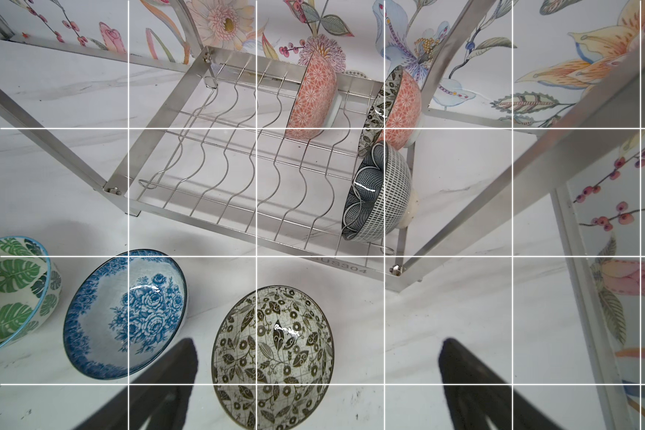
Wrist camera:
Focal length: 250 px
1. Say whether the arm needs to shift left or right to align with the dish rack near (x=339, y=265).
In this image, the dish rack near (x=339, y=265) sits on the gripper's right.
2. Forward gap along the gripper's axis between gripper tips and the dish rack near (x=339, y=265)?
Along the tool axis, the dish rack near (x=339, y=265) sits beyond the tool tip by 162 mm.
